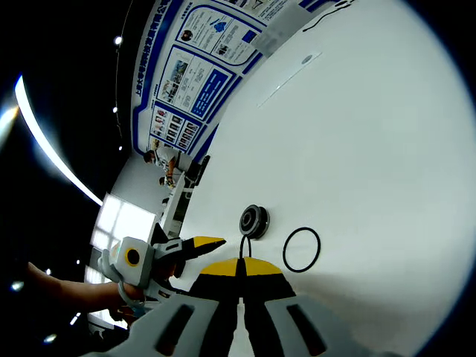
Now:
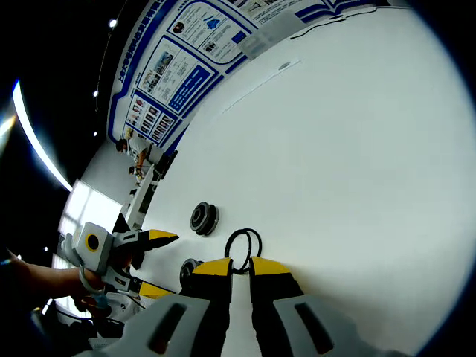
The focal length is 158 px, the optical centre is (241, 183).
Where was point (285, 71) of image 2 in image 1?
[308, 65]
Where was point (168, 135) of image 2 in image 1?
[195, 142]
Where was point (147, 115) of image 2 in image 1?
[171, 124]
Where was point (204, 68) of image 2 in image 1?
[221, 71]
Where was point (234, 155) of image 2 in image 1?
[276, 154]
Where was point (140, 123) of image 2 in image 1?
[165, 132]
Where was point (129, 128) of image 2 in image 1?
[154, 139]
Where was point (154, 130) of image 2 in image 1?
[180, 138]
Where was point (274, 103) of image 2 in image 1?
[307, 98]
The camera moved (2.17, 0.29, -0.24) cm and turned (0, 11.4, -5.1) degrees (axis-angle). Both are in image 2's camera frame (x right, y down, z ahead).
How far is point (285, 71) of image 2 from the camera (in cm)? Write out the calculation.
Same point in image 1: (308, 65)
Lens distortion: too large to triangulate
Depth by eye ≈ 29.3 cm
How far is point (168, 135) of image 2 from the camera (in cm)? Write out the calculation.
Same point in image 1: (195, 142)
Lens distortion: too large to triangulate
Depth by eye ≈ 310.2 cm
